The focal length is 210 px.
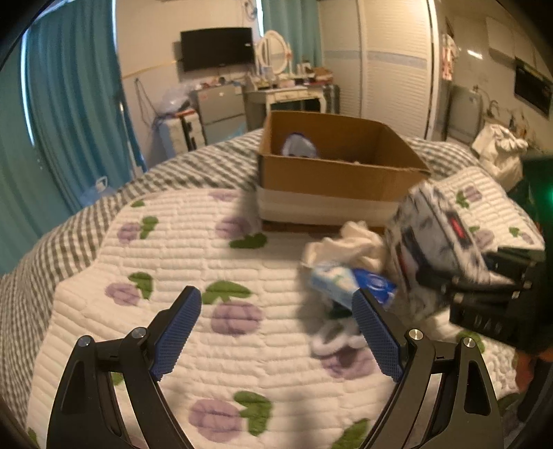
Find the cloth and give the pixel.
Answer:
[349,242]

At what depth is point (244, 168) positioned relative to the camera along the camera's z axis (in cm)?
39.0

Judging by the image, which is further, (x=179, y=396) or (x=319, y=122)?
(x=319, y=122)

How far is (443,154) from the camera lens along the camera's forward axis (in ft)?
1.106

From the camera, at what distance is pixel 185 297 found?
95mm

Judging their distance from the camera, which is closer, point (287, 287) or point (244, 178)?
point (287, 287)

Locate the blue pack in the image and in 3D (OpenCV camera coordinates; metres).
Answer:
(349, 280), at (0.062, 0.040, 0.167)

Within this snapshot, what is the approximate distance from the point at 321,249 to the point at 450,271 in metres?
0.124

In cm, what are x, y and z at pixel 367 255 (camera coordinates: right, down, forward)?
(8.7, 2.1, 18.5)

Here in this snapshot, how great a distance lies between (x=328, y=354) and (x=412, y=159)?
274 mm

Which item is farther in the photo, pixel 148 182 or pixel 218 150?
pixel 218 150

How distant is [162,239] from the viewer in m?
0.257

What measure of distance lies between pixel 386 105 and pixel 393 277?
2.347m

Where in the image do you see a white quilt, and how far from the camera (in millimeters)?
[173, 249], 248 millimeters

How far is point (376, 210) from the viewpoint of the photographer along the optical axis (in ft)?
0.797

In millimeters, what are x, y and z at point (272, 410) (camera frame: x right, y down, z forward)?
(-2, 143, 127)

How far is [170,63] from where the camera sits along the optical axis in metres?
1.238

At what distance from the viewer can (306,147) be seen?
0.720 ft

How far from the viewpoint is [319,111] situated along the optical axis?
2.025 meters

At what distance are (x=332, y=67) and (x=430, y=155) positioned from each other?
2.479 m

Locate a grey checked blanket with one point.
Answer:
[69, 238]
